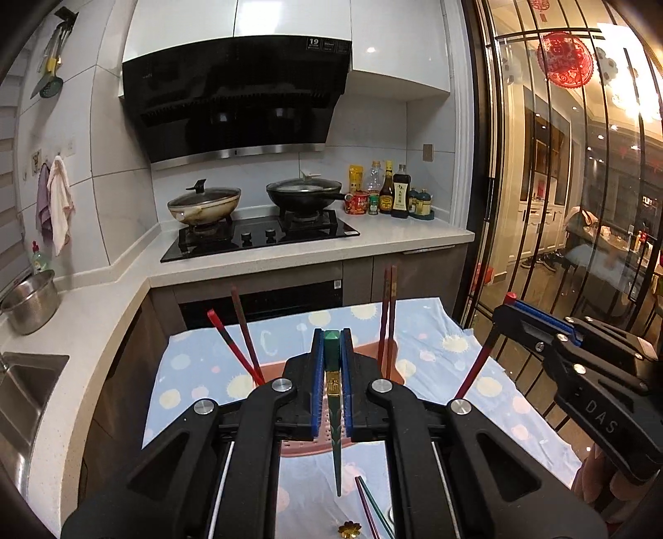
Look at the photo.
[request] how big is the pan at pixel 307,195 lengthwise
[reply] Approx. 279 mm
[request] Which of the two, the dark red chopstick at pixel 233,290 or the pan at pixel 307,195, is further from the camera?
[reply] The pan
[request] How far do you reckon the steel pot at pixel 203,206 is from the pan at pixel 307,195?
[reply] Approx. 396 mm
